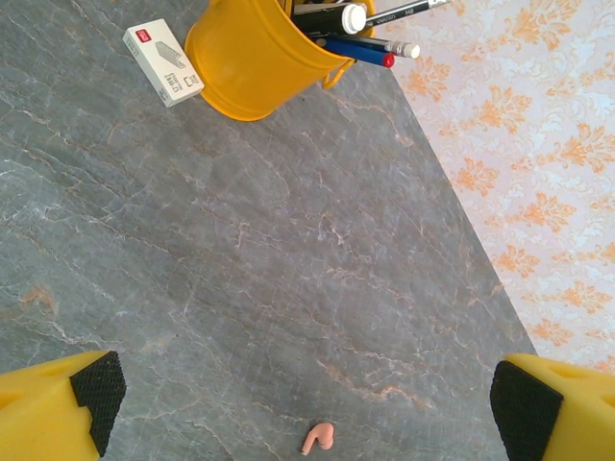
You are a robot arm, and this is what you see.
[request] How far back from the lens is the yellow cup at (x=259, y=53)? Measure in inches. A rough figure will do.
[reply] 10 inches
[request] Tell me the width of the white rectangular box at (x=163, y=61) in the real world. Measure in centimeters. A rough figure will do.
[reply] 3 centimeters
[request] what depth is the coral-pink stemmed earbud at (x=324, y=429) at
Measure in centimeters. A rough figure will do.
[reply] 32 centimeters
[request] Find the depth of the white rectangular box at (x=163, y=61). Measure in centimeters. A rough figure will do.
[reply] 27 centimeters
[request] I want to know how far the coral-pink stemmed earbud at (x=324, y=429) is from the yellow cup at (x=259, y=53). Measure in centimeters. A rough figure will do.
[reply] 30 centimeters
